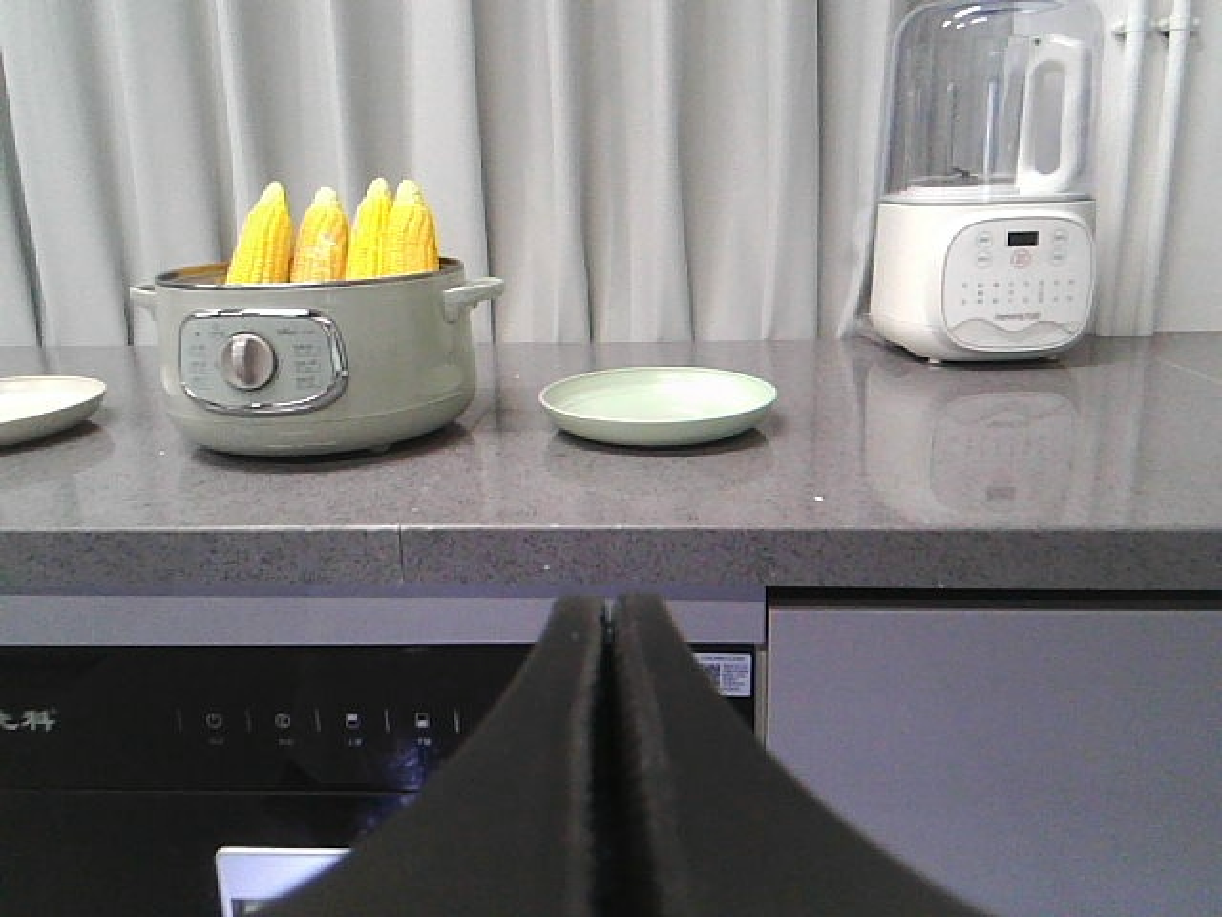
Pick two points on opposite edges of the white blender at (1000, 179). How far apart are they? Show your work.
Real size ≈ 22.8 cm
Edge pixels: (882, 177), (1092, 182)
Size in the image = sqrt((1092 - 882)^2 + (182 - 177)^2) = 210 px
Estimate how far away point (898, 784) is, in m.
0.62
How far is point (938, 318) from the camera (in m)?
0.95
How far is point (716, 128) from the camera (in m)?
1.12
